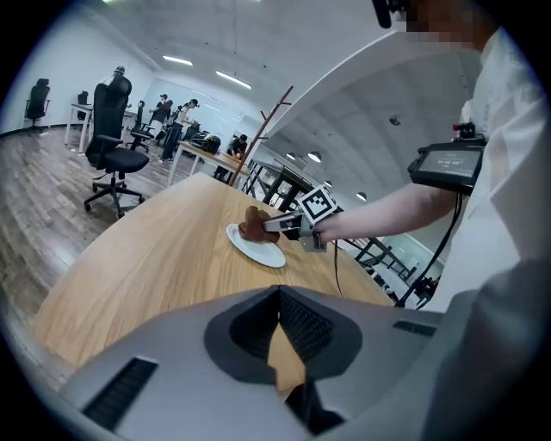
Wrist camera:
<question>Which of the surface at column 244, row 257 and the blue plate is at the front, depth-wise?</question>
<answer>Blue plate not found</answer>
<question>how far away is the surface at column 289, row 159 from the camera in this shot
Report lengths in m.</question>
<answer>Around 5.689 m</answer>
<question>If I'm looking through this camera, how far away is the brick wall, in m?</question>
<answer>Brick wall not found</answer>
<question>What distance is the plate from the camera at, in m?</question>
<answer>Around 0.331 m</answer>
